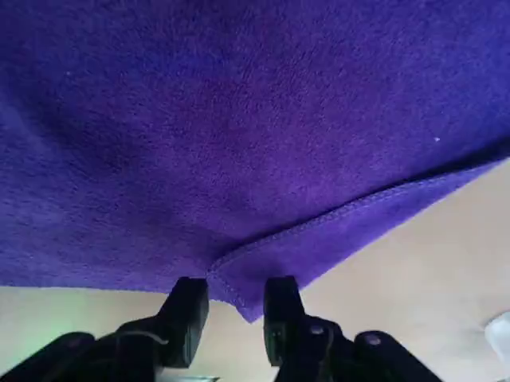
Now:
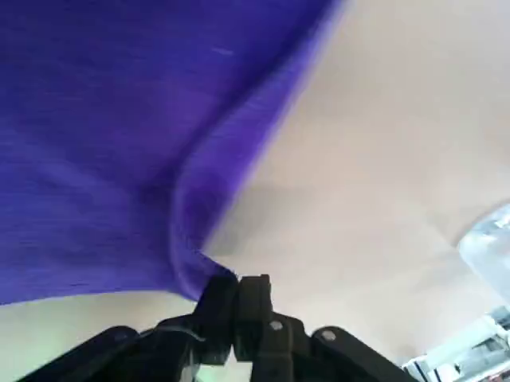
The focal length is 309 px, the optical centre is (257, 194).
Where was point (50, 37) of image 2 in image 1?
[332, 99]
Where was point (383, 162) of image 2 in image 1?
[478, 245]
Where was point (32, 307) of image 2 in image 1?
[134, 297]
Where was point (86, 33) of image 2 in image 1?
[357, 103]
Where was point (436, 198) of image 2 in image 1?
[495, 283]
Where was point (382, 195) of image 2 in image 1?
[459, 270]
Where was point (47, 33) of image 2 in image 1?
[332, 97]
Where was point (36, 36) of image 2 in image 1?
[323, 96]
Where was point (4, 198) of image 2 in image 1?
[196, 205]
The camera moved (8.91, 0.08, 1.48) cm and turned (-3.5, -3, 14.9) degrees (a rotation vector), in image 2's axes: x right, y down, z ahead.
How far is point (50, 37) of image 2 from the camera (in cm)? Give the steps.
Match in image 1: (332, 99)
Lens distortion: small
With the camera's turn undone = (332, 99) rotated by (3.5, 3, -14.9) degrees = (321, 58)
Shift in x = 321 - 50 = 271 px
Pixels from centre = 321 - 257 = 64 px
Depth = (focal length · move right - pixels from centre · move ahead) / shift = (309 · 8.91 - 64 · 1.48) / 271 = (2753.19 - 94.72) / 271 = 2658.47 / 271 = 9.8 cm
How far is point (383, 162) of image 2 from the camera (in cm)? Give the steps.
Match in image 1: (478, 245)
Lens distortion: small
With the camera's turn undone = (478, 245) rotated by (3.5, 3, -14.9) degrees = (506, 165)
Shift in x = 506 - 383 = 123 px
Pixels from centre = 506 - 257 = 249 px
Depth = (focal length · move right - pixels from centre · move ahead) / shift = (309 · 8.91 - 249 · 1.48) / 123 = (2753.19 - 368.52) / 123 = 2384.67 / 123 = 19.4 cm
